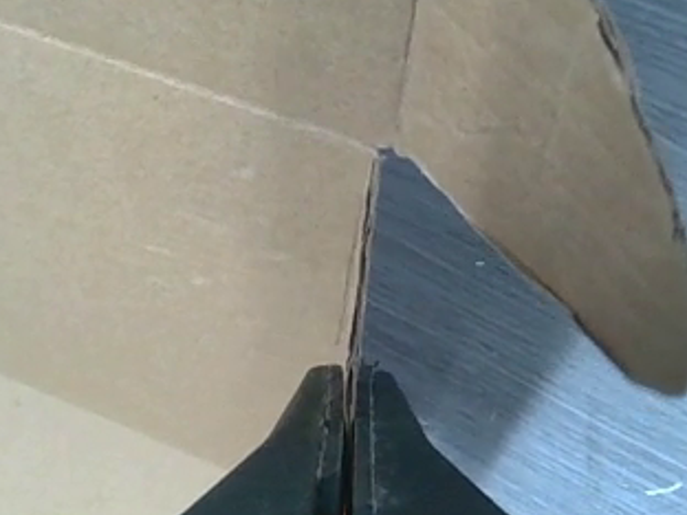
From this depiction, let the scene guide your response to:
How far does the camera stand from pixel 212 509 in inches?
3.37

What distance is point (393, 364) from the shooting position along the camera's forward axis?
0.330 metres

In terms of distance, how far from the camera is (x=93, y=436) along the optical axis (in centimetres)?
33.2

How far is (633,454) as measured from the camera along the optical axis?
0.990ft

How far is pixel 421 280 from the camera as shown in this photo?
1.062 ft

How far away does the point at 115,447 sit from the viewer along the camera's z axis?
32.9 centimetres

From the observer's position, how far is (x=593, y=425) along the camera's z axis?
1.002 feet

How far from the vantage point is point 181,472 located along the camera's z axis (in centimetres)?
32.4

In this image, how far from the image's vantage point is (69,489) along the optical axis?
12.84 inches
